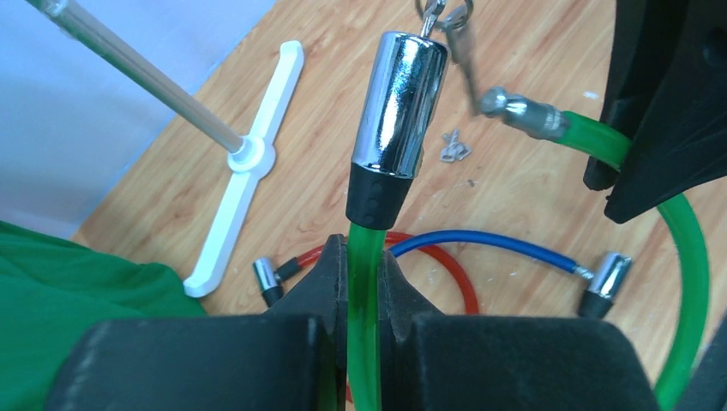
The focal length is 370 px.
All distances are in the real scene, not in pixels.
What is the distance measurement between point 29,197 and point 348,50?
0.49m

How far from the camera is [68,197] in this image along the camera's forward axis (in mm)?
537

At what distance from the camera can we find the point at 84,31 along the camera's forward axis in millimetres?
289

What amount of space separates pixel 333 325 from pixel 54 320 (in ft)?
1.14

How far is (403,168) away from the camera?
4.49 inches

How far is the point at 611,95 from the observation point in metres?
0.14

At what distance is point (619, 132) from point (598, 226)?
0.784 feet

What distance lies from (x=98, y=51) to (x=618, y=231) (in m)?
0.48

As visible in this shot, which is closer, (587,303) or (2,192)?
(587,303)

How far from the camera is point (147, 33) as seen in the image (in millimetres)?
518

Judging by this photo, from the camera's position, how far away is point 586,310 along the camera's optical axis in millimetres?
301

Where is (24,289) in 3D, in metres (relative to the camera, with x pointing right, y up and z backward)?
(-0.296, -0.069, -0.313)

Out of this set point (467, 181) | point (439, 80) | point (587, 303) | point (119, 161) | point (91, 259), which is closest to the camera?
point (439, 80)

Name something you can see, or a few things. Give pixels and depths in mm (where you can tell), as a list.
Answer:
- green cable [688,282]
- chrome barrel [401,103]: 106 mm
- key [464,62]

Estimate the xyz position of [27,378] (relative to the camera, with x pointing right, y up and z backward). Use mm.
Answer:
(-234, -116, -250)

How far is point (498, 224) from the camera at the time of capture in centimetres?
37.0

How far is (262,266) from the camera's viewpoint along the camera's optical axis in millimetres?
410

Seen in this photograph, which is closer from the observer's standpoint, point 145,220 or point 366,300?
point 366,300
